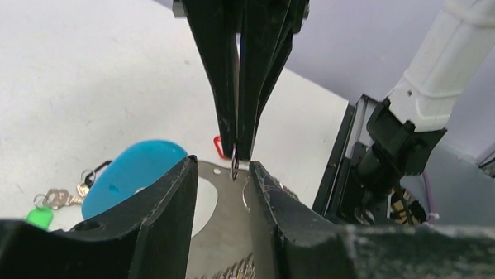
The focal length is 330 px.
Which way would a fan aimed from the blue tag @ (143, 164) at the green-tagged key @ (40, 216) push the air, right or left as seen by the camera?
left
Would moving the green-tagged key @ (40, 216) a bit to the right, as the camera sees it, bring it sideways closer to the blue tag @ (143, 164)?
yes
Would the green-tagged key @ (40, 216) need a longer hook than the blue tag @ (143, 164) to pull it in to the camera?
yes
